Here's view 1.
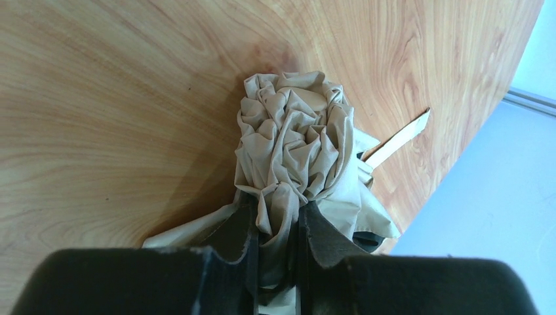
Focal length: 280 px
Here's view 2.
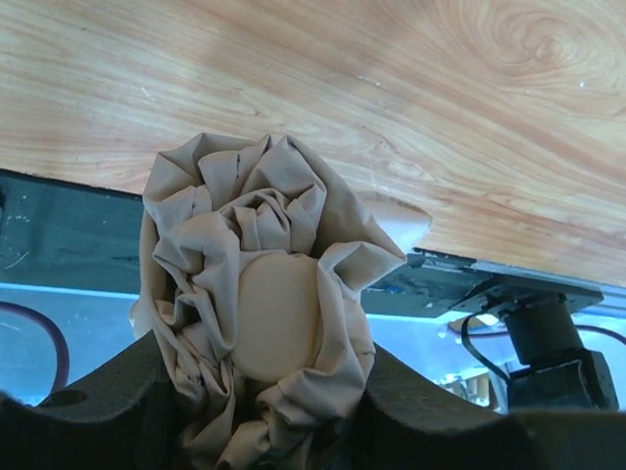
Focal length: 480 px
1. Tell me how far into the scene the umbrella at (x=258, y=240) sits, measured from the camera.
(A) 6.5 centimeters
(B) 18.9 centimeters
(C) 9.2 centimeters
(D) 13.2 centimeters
C
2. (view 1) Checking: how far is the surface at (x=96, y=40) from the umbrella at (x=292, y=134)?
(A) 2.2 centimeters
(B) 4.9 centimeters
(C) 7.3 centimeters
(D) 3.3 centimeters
C
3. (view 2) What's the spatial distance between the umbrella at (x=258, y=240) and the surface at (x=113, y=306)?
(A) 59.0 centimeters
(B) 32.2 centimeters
B
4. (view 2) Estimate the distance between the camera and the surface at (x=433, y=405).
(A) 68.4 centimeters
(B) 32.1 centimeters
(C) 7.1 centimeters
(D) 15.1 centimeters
C
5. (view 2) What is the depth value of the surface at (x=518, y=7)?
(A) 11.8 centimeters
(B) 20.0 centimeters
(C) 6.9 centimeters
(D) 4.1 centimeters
B
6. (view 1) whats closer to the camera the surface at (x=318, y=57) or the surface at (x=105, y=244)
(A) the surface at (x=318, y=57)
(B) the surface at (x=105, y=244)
B
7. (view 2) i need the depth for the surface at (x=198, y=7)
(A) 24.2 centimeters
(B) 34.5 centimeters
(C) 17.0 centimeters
C
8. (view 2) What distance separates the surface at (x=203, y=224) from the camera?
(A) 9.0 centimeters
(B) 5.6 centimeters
A
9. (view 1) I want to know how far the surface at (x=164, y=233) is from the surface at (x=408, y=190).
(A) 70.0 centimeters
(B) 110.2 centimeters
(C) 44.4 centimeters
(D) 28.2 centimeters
C
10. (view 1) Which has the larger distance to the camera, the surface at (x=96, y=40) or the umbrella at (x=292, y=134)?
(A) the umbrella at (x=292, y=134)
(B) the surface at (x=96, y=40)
A
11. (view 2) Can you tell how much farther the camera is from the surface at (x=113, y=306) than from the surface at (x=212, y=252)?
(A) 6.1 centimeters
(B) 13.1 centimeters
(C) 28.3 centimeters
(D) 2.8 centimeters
C
